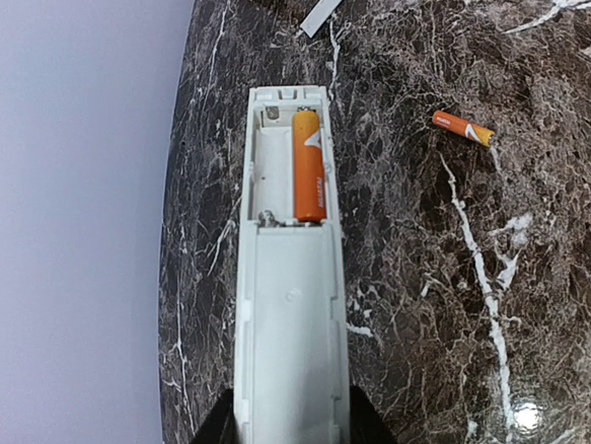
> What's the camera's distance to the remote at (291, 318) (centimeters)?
approx. 8.6 centimeters
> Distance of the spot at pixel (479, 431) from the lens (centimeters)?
approx. 16.4 centimeters
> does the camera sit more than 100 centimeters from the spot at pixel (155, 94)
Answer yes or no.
no
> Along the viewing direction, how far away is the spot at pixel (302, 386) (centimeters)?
approx. 7.8 centimeters
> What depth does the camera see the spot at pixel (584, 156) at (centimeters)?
approx. 14.2 centimeters
